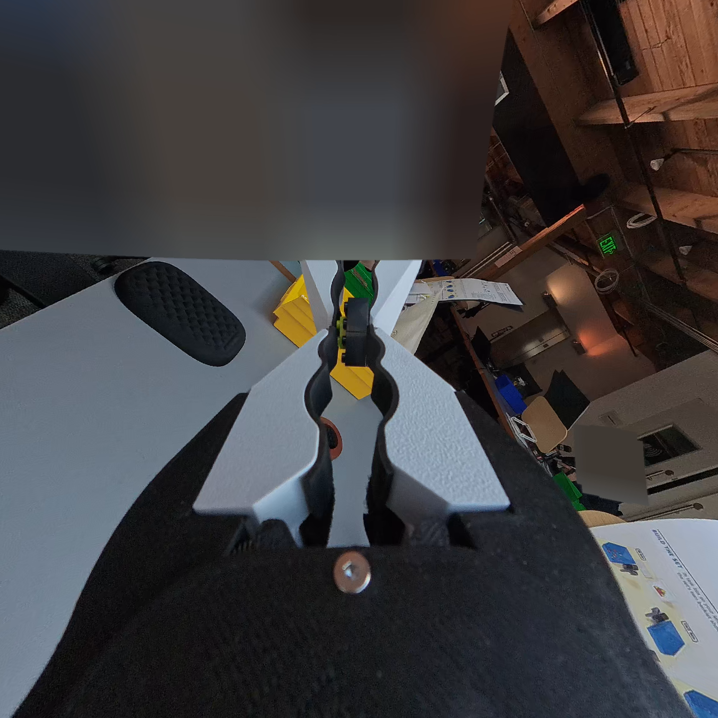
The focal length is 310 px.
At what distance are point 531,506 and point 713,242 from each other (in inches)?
225.94

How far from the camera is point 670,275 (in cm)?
445.5

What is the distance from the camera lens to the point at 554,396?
202.5 centimetres

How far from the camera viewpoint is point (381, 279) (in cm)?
16.0

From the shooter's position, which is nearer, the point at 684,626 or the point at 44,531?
the point at 44,531

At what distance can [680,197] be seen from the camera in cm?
366.6

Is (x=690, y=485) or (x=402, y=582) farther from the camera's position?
(x=690, y=485)

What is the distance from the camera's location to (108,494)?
29.0 cm

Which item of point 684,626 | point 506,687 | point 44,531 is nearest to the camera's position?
point 506,687

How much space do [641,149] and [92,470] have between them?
5.811 meters

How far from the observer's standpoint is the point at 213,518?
2.45 inches

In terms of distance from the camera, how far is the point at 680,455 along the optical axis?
12.126ft

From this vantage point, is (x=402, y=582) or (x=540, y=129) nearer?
(x=402, y=582)

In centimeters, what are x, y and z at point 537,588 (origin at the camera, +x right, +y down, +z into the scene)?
(2.8, 3.6, 4.9)

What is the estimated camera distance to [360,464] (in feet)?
1.997

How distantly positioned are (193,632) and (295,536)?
366mm

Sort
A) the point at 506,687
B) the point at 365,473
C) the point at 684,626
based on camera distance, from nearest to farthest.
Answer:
the point at 506,687
the point at 684,626
the point at 365,473

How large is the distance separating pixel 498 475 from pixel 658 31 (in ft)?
15.692

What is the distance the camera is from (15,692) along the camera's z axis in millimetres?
200

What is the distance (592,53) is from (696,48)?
141.6 cm

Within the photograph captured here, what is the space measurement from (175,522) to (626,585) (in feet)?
1.699

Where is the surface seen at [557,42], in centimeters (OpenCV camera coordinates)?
(238.0, -380.7, 370.9)

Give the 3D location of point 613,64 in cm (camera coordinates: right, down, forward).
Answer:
(227.0, -263.4, 276.1)
